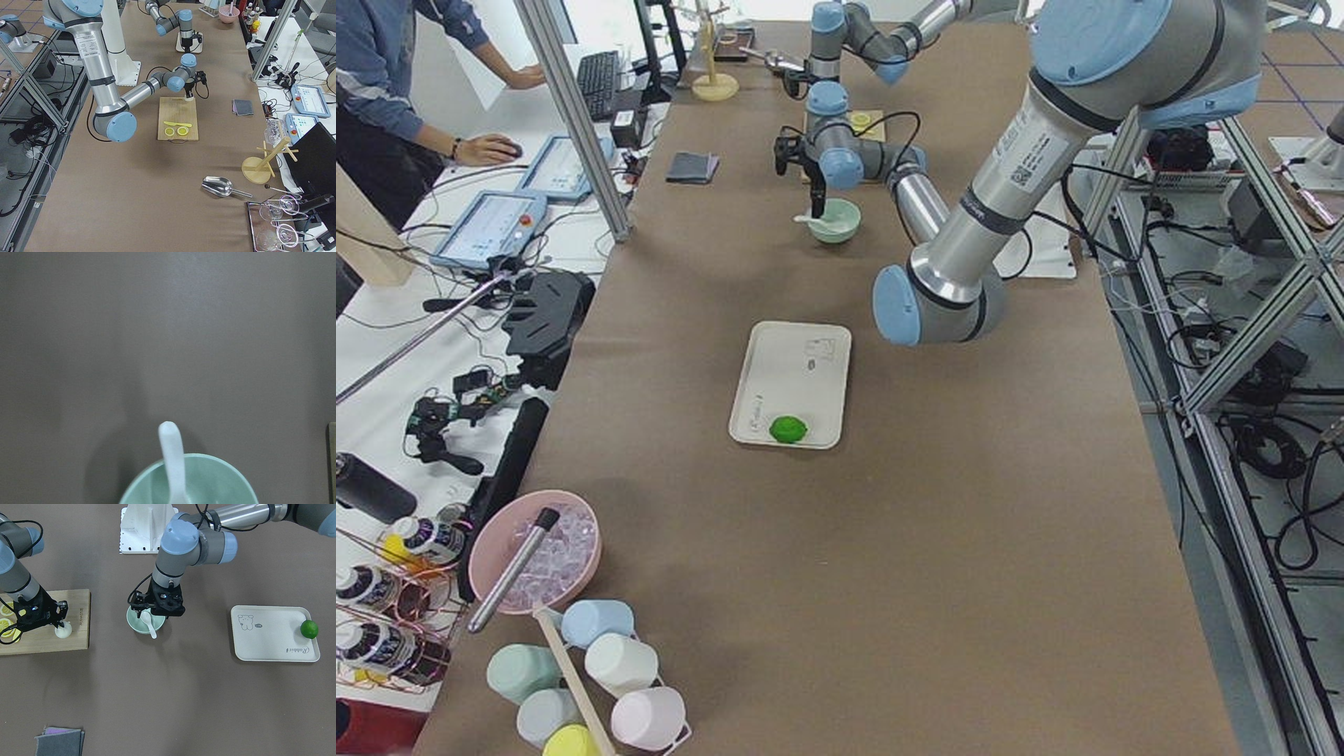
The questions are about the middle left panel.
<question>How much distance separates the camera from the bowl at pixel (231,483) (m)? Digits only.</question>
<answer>0.239</answer>
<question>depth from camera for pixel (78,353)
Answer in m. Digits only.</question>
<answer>0.247</answer>
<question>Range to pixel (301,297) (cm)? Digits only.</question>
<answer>30.5</answer>
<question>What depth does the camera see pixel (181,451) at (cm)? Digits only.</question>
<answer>24.9</answer>
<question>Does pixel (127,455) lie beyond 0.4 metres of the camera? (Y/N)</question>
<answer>N</answer>
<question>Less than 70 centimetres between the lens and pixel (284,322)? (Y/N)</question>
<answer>Y</answer>
